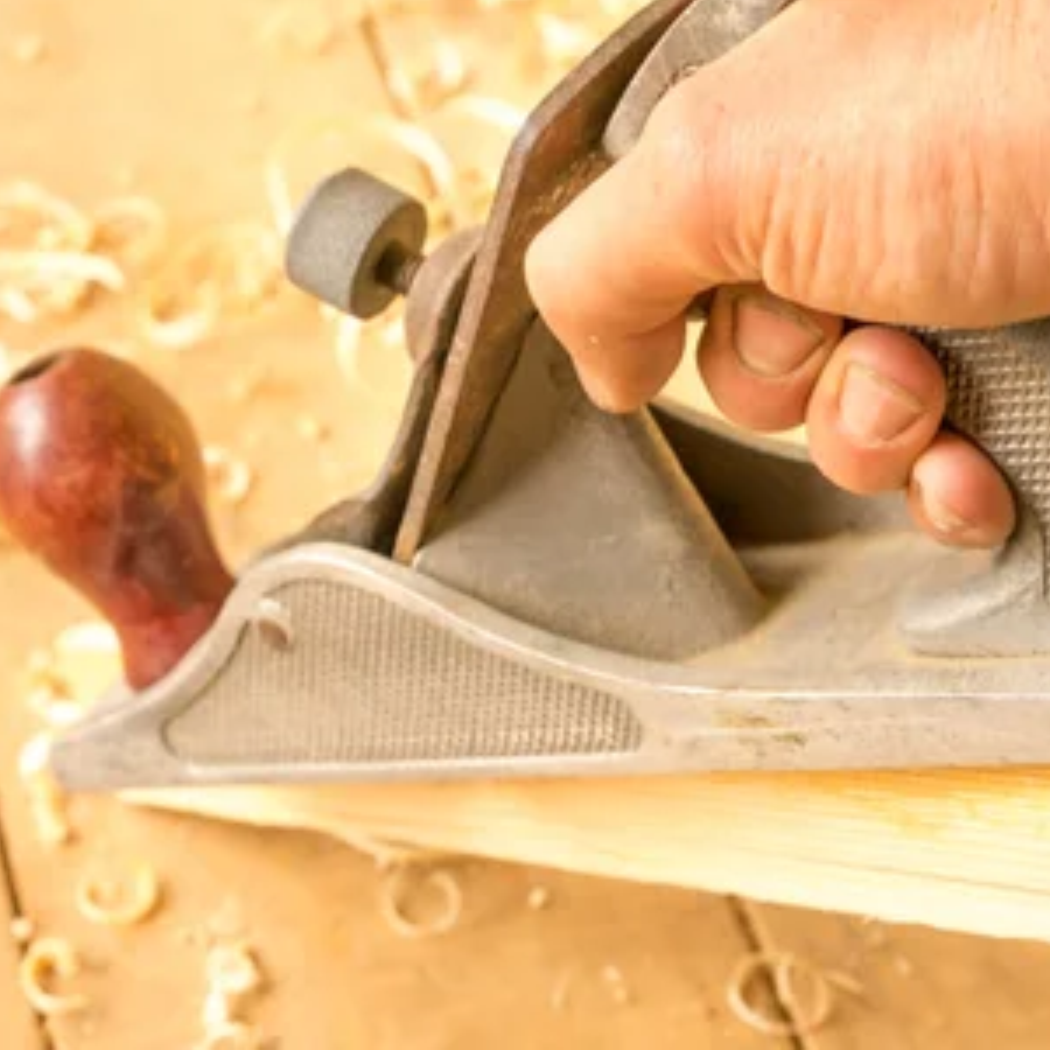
Q1. How long is the wooden plane knob, as best you can tell? Use centimeters.
A1. Lengthwise, the wooden plane knob comes in at around 5.7cm.

Q2. Find the true width of the wooden plane knob. Use centimeters.
A2. The wooden plane knob is roughly 3.4cm across.

Q3. Report the depth value at the hand plane. Use centimeters.
A3. From where the picture was taken, the hand plane is about 55.3cm away.

